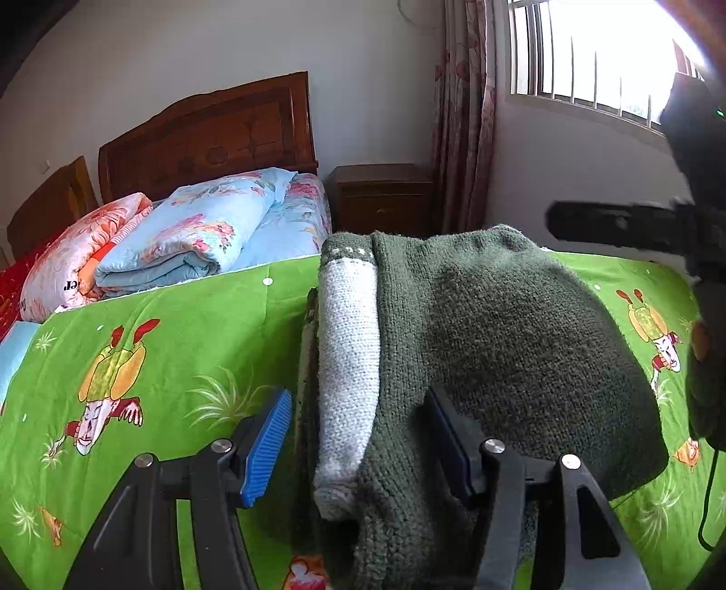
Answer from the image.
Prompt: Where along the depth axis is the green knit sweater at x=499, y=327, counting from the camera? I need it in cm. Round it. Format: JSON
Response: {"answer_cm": 13}

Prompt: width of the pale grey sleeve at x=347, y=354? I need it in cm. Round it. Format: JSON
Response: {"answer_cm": 3}

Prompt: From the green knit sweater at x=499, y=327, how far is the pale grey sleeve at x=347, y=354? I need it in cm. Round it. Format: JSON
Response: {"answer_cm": 8}

